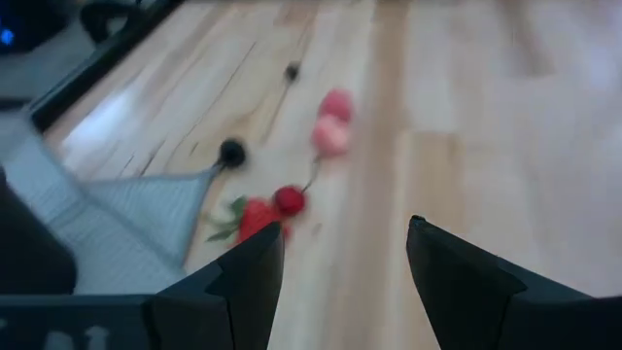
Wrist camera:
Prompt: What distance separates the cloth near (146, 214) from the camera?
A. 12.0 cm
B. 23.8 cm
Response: B

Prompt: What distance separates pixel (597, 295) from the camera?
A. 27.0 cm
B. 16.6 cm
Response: B

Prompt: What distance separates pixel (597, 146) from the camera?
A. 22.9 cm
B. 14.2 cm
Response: A

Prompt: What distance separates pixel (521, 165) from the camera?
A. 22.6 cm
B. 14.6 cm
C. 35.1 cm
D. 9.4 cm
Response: A

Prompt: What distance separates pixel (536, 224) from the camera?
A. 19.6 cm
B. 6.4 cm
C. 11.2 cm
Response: A

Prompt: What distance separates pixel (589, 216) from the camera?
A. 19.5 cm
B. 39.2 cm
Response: A

